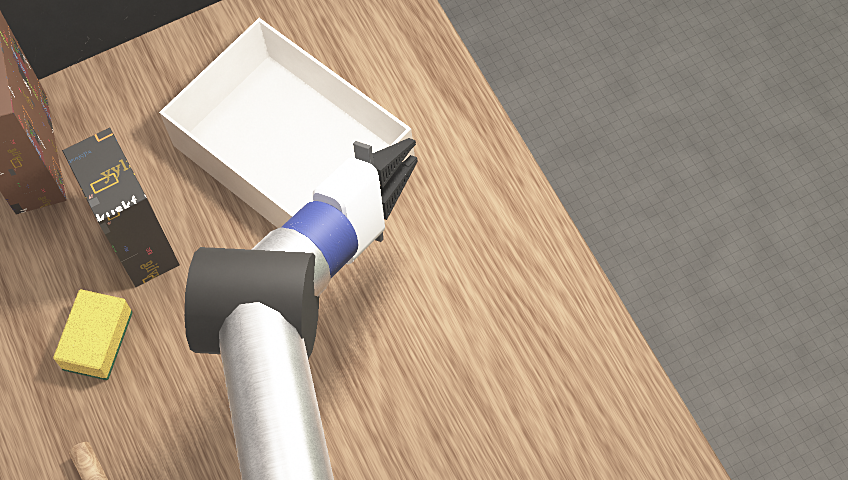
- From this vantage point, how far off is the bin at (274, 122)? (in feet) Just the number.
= 6.0
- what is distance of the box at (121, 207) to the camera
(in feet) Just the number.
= 5.3
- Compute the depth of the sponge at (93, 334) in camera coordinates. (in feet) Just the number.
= 5.5
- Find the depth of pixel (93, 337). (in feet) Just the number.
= 5.5
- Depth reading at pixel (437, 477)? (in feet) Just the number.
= 5.3
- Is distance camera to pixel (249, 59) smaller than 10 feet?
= Yes
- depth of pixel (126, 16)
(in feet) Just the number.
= 6.6
